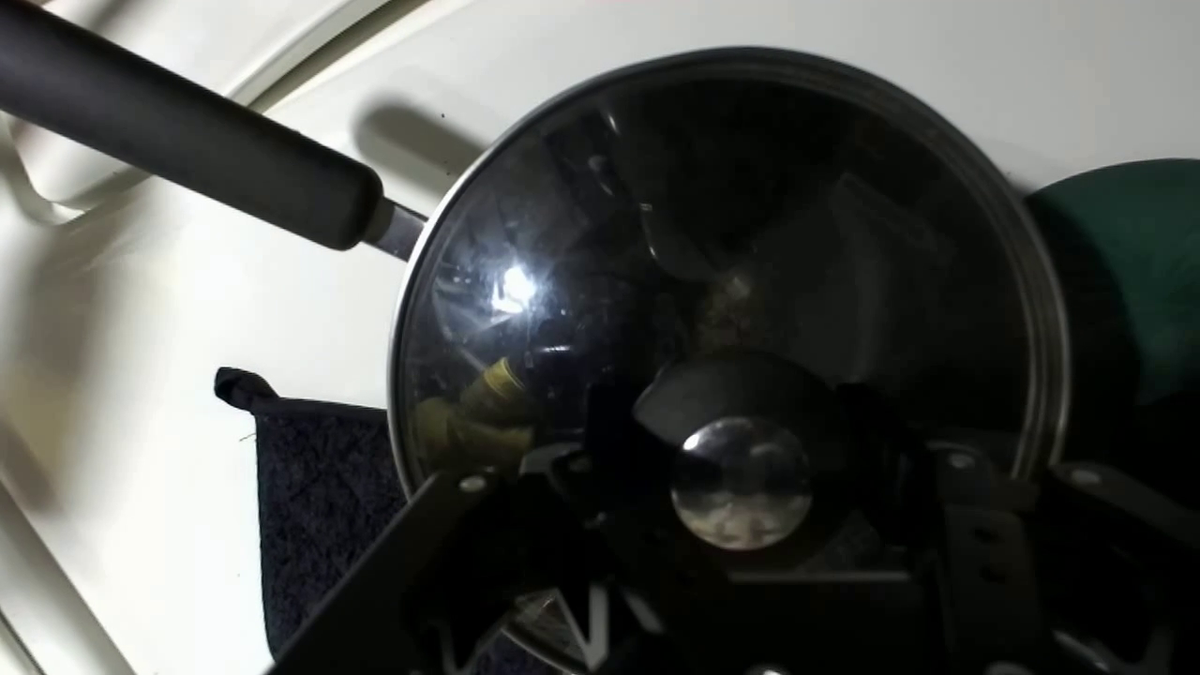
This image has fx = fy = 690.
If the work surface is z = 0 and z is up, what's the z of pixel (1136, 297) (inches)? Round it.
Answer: 0 inches.
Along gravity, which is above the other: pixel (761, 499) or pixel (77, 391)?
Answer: Pixel (761, 499).
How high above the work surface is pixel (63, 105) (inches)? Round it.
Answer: 5 inches.
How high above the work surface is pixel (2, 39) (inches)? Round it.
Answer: 6 inches.
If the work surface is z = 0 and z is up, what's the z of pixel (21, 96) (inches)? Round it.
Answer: 5 inches.
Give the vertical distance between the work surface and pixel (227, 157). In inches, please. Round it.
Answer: 5 inches.
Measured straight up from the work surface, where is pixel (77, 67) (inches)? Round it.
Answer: 5 inches.
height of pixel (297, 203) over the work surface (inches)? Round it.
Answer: 5 inches.
